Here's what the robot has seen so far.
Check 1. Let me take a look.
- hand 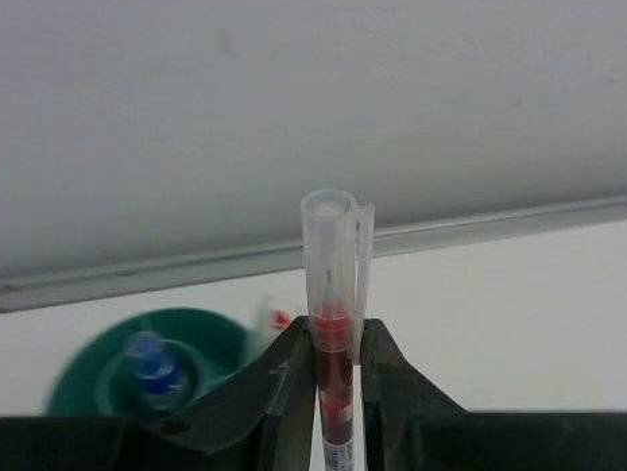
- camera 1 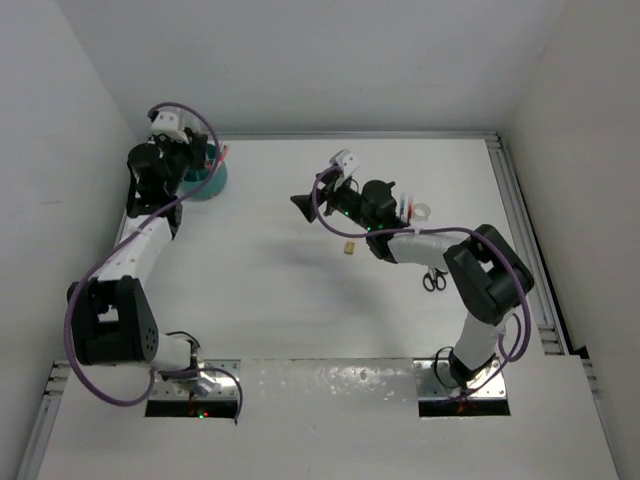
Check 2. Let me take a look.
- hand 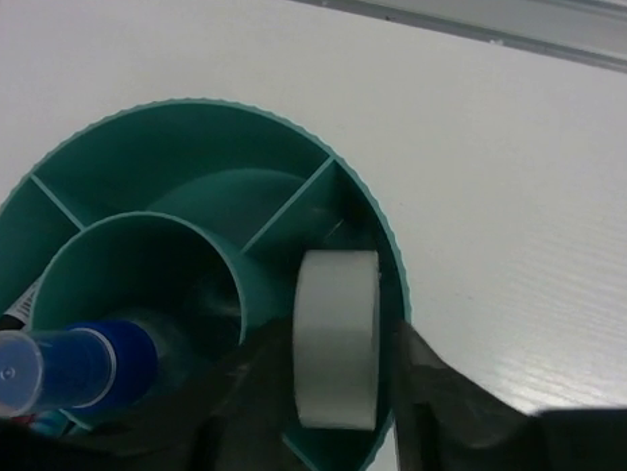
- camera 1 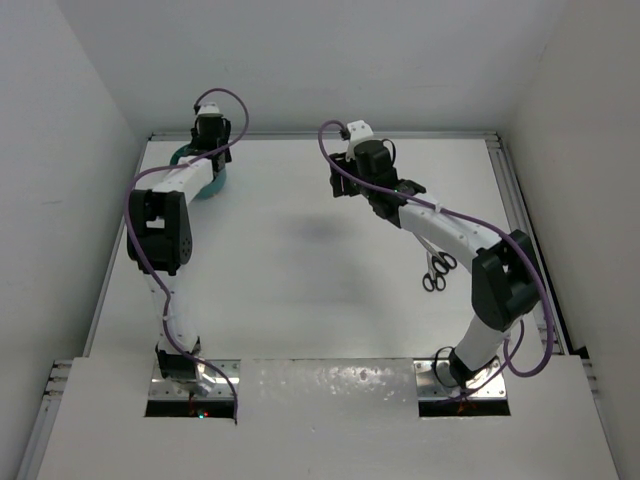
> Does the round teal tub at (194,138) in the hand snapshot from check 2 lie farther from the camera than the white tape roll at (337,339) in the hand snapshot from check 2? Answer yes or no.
Yes
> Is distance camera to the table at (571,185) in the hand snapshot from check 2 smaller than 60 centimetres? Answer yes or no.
Yes
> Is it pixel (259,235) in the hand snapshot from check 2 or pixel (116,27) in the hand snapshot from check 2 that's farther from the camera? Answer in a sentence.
Of pixel (259,235) in the hand snapshot from check 2 and pixel (116,27) in the hand snapshot from check 2, the one sitting further away is pixel (116,27) in the hand snapshot from check 2.
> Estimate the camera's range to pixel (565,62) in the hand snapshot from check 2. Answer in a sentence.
The distance between the lens and pixel (565,62) in the hand snapshot from check 2 is 25.6 centimetres.
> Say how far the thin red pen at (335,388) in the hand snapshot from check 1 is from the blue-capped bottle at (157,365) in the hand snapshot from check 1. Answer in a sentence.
The straight-line distance between the thin red pen at (335,388) in the hand snapshot from check 1 and the blue-capped bottle at (157,365) in the hand snapshot from check 1 is 19.6 centimetres.
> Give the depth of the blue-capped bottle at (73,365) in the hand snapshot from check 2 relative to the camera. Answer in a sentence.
The depth of the blue-capped bottle at (73,365) in the hand snapshot from check 2 is 11.4 centimetres.
